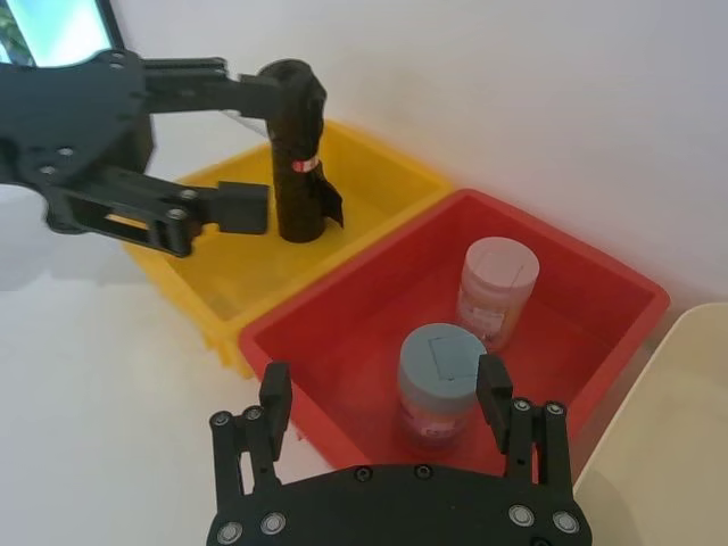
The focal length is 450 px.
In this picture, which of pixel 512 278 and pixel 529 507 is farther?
pixel 512 278

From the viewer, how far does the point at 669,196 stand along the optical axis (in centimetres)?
29.8

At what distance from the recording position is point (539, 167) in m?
0.355

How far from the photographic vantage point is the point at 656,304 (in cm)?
29.9

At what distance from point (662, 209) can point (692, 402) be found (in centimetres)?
14.1

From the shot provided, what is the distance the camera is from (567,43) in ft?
0.971

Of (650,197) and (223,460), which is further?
(650,197)

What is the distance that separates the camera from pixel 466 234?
0.401 m

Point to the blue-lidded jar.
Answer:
[441,381]

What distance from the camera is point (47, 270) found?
1.331ft

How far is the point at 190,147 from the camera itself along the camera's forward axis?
568 mm

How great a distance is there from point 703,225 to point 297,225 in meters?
0.315

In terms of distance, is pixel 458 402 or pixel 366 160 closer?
pixel 458 402

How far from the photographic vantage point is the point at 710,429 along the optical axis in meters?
0.306

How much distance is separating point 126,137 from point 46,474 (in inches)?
9.97

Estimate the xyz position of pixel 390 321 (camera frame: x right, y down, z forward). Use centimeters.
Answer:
(2.1, 4.0, 36.9)

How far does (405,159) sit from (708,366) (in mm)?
291

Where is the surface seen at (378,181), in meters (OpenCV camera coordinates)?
(0.013, -0.093, 0.453)
